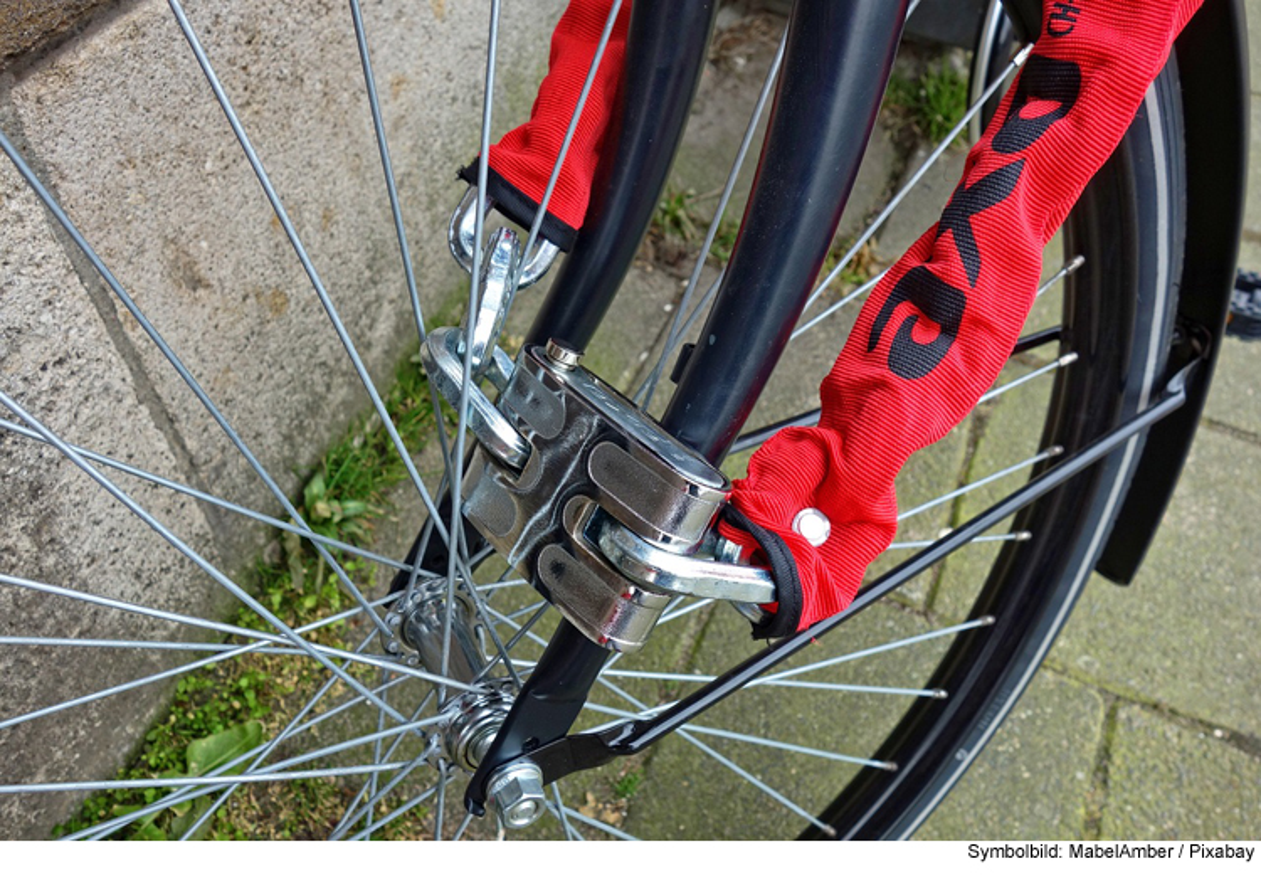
**Question:** Let me know whether the black bicycle tire at x=1078, y=505 exceeds 8 cm in width. Answer in JSON.
**Answer:** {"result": false}

**Question:** What's the z-distance of the black bicycle tire at x=1078, y=505 from the camera? I need it in cm. Answer in JSON.
**Answer:** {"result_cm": 66.2}

